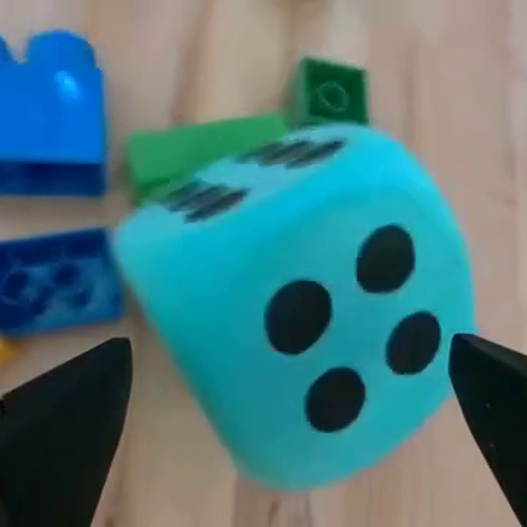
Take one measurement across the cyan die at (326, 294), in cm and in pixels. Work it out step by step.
Real span: about 8.3 cm
Edge pixels: (187, 376), (454, 219)
Span in pixels = sqrt((454 - 187)^2 + (376 - 219)^2) = 310 px
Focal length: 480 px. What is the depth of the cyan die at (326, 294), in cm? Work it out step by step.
Depth = focal length * real span / span in pixels = 480 * 8.3 / 310 = 12.9 cm
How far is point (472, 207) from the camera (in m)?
0.25
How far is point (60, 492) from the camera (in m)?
0.07
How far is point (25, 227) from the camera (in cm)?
18.9
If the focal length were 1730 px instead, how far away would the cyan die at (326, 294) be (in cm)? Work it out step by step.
Depth = focal length * real span / span in pixels = 1730 * 8.3 / 310 = 46.3 cm
